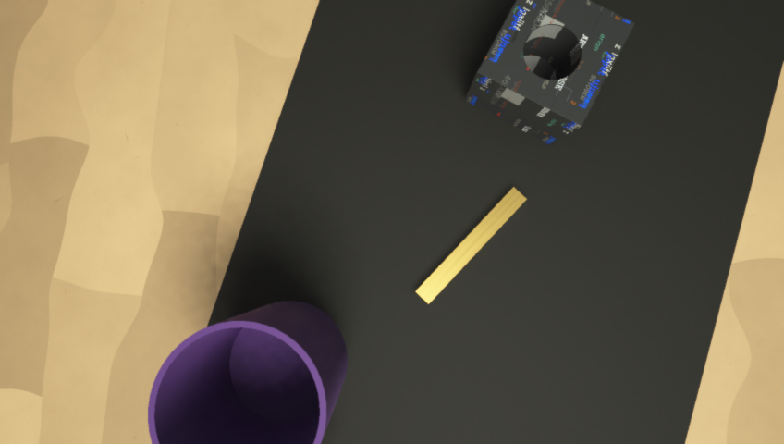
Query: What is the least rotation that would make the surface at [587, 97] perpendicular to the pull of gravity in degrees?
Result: 0
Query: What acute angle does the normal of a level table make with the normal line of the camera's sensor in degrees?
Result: 4
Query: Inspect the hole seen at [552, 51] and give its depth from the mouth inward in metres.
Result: 0.036
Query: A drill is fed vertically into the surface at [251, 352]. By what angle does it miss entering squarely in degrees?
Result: 0
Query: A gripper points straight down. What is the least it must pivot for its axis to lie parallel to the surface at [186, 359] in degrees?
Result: 0
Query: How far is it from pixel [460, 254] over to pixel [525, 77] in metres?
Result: 0.108
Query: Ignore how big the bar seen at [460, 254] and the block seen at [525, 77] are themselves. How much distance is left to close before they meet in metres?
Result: 0.036
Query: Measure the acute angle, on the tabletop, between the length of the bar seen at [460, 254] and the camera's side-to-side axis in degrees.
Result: 46
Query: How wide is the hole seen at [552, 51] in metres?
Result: 0.032
